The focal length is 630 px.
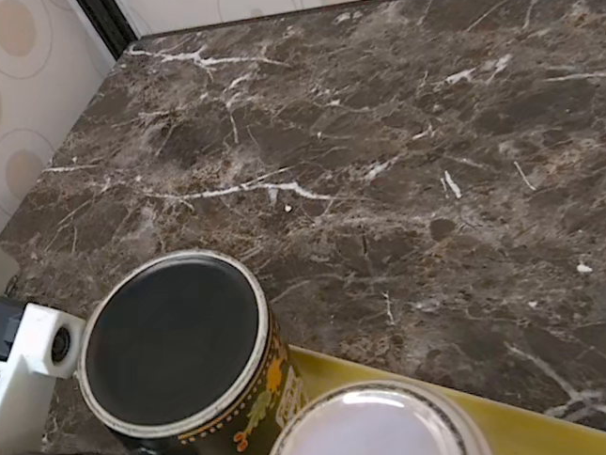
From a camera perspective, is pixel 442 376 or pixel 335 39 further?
pixel 335 39

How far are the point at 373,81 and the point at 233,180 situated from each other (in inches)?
5.24

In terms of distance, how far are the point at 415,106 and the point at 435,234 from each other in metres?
0.123

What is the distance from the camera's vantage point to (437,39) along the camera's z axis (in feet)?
1.855

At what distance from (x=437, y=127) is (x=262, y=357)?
0.272 metres

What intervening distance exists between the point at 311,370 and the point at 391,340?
0.166 ft

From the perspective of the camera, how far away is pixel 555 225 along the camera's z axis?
411 mm

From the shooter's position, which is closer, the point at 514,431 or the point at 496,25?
the point at 514,431

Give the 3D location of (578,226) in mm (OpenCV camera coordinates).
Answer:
(150, 4, 406)

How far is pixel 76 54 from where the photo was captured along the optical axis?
2.687 ft

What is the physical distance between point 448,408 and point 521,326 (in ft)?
0.524

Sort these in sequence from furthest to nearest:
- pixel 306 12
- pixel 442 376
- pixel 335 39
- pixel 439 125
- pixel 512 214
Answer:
pixel 306 12 → pixel 335 39 → pixel 439 125 → pixel 512 214 → pixel 442 376

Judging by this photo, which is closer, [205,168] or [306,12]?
[205,168]

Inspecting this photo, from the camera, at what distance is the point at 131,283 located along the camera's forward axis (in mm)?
333

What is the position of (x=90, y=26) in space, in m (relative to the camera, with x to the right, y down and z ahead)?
(-0.281, -0.241, 0.835)

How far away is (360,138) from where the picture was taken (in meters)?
0.526

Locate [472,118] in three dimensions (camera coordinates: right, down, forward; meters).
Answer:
(0.110, -0.065, 0.494)

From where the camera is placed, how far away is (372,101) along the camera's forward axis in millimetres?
549

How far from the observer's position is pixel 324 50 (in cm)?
62.2

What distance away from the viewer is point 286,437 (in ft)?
0.797

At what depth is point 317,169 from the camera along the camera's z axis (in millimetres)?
524

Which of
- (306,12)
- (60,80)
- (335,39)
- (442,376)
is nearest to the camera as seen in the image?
(442,376)

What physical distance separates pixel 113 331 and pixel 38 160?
0.536 m
